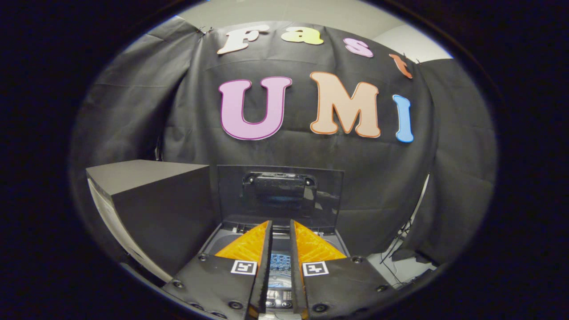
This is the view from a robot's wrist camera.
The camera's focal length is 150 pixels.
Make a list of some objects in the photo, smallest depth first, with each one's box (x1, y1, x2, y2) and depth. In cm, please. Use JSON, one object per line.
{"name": "blue letter I", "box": [393, 95, 414, 143], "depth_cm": 53.1}
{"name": "purple letter U", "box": [219, 76, 292, 140], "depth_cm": 53.7}

